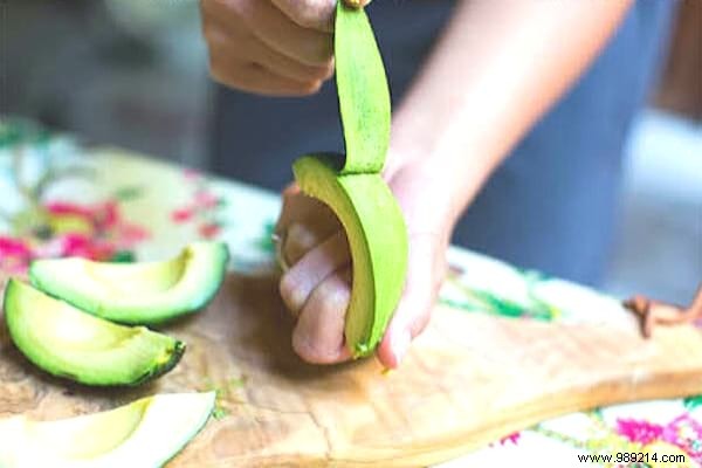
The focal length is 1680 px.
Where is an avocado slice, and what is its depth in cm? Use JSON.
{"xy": [365, 243], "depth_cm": 80.0}
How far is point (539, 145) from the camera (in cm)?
117.1
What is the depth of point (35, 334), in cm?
84.5
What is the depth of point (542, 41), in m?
0.969
